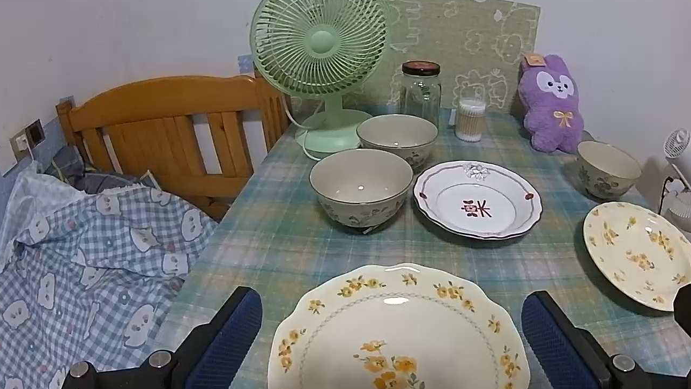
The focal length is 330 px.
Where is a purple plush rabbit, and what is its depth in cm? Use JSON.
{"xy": [551, 104], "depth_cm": 58.2}
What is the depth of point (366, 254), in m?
0.383
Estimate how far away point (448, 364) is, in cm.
26.2
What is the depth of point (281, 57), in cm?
44.1
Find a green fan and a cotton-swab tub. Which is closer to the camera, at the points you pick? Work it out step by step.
Green fan: at (320, 48), depth ≈ 43.4 cm
Cotton-swab tub: at (470, 120), depth ≈ 60.6 cm
Depths: 43.4 < 60.6
Answer: green fan
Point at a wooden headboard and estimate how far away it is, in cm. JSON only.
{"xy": [168, 133], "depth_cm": 76.3}
